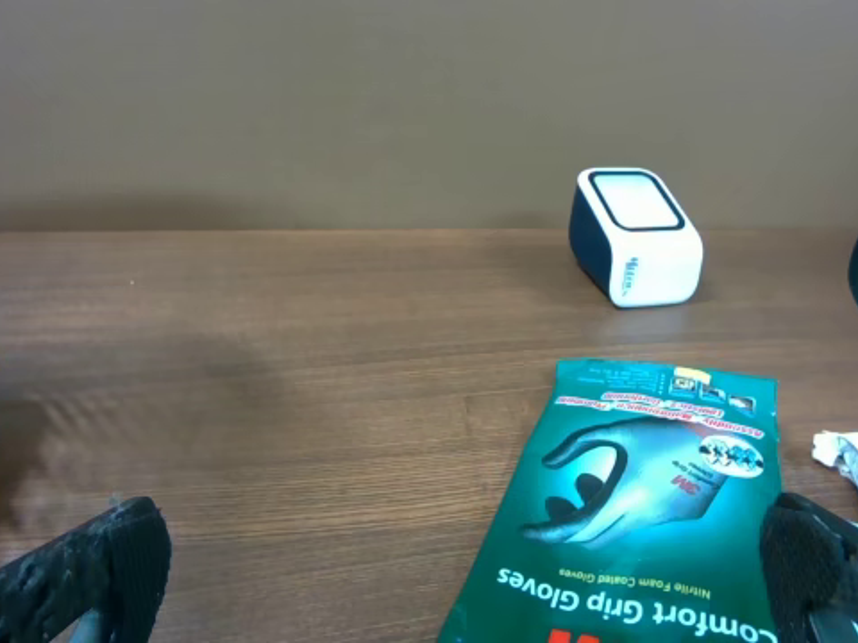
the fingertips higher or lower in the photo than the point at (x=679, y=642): higher
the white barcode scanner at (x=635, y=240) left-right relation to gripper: right
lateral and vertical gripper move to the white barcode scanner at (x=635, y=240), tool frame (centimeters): right by 13.8 and down by 7.9
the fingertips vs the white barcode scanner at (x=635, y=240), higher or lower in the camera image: lower
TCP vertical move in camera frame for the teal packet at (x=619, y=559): down
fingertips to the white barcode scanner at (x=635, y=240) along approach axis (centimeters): 39.6
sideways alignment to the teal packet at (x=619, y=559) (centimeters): right by 6.9
